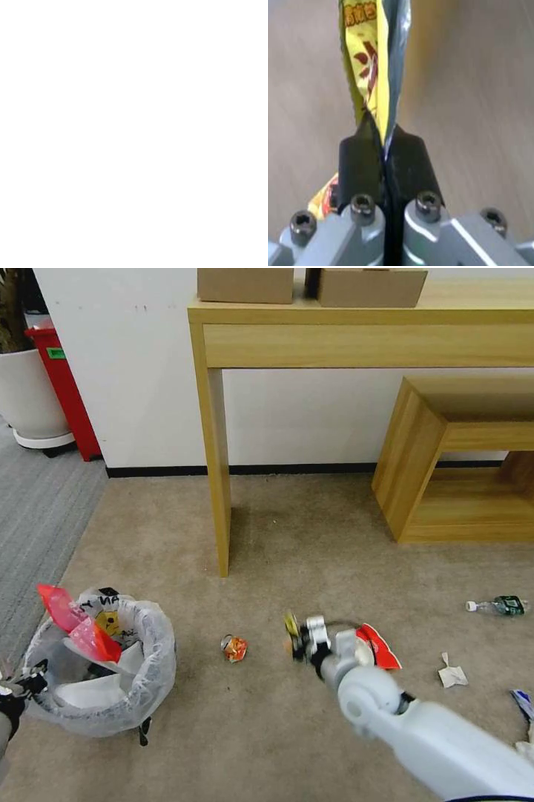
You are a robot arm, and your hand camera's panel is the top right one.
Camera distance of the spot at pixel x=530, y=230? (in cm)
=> Close to 41.6 cm.
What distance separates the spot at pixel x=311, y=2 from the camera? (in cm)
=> I'd estimate 82.3 cm.
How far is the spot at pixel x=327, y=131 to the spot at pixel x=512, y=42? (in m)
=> About 0.383 m, straight-line.
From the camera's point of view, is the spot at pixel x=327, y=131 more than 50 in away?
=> No
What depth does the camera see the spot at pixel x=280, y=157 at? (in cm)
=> Its depth is about 52.7 cm.
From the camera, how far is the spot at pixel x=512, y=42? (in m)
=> Looks like 0.613 m.
